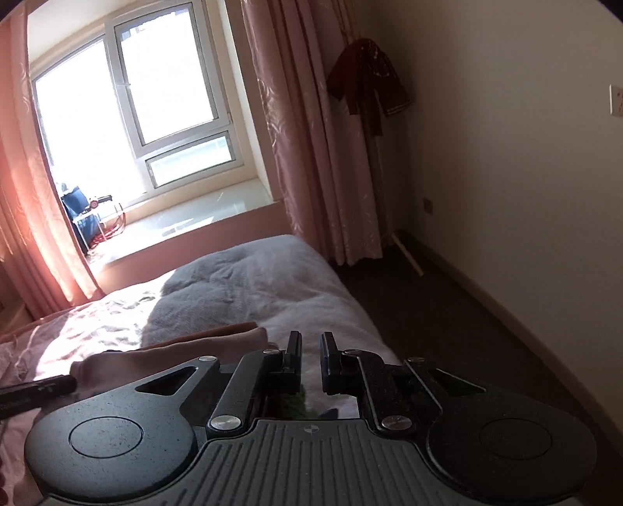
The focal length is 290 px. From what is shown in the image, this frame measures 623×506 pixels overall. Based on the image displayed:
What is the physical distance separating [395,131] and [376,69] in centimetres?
45.5

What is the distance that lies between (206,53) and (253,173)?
1091 mm

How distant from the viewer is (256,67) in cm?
115.7

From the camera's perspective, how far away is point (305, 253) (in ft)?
2.693

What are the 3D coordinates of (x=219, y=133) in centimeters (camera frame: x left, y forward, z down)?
(72.7, 203.6, -109.2)

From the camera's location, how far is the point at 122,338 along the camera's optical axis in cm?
71.6

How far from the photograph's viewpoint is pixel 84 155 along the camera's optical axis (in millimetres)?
1655

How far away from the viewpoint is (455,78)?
94.2cm

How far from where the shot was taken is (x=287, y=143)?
1.340 meters

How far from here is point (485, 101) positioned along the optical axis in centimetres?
85.2

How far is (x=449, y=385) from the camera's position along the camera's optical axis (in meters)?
0.075

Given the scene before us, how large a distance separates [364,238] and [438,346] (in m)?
0.799

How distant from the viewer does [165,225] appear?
5.669ft

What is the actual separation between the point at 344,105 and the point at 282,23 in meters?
0.551

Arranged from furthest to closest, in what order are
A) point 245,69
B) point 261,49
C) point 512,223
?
point 245,69 → point 261,49 → point 512,223

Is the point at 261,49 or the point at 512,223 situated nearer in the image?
the point at 512,223

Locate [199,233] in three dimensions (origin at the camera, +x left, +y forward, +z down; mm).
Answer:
(621, 1538, -211)

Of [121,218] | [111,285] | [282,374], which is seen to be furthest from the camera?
[121,218]

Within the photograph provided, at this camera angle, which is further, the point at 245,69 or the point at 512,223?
the point at 245,69

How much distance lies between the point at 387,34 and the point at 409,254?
4.398ft

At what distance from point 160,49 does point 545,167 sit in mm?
2485

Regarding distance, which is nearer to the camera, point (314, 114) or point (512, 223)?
point (512, 223)

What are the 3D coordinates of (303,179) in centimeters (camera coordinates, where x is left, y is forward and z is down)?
(3.7, 145.8, -47.8)
